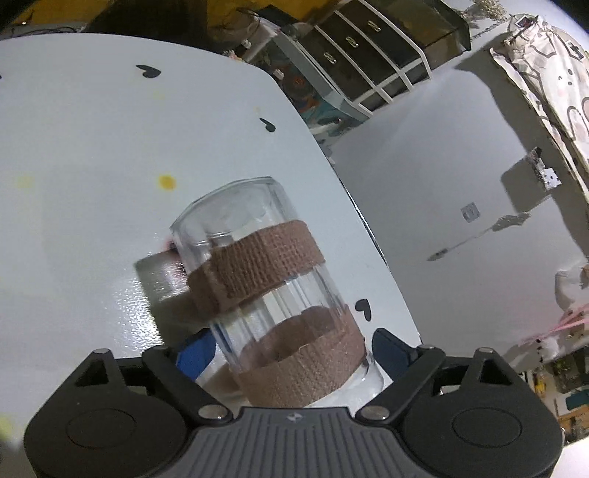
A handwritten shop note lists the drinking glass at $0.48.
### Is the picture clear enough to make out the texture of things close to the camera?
Yes, the nearby surfaces are clear enough to show their texture, while some of the background is harder to make out.

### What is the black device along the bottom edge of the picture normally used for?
gripping and picking up objects

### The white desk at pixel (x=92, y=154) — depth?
Roughly 14.1 centimetres.

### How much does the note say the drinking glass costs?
$0.48

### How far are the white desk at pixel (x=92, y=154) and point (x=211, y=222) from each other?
Roughly 11.7 centimetres.

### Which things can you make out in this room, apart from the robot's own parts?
A clear glass with two brown textured bands, a white tabletop, a set of dark drawers with a pale frame, and a patterned cloth are in view.

